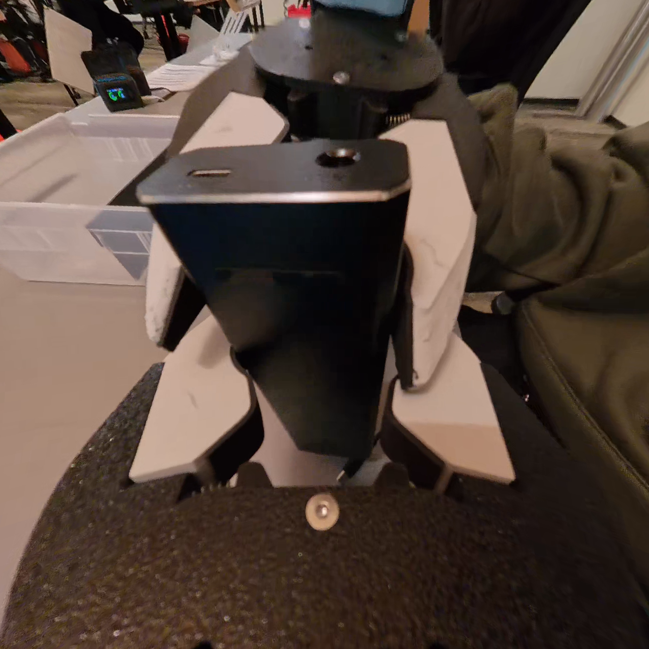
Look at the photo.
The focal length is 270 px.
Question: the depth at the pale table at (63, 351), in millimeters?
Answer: About 254 millimetres

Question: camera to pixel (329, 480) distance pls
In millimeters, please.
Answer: About 191 millimetres

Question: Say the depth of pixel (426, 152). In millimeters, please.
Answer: About 90 millimetres

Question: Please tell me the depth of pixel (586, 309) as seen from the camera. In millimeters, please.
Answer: About 224 millimetres

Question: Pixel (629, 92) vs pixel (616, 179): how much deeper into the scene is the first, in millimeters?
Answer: About 2267 millimetres

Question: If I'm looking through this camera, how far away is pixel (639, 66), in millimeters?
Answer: About 2336 millimetres

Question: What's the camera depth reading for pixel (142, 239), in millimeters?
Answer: About 244 millimetres

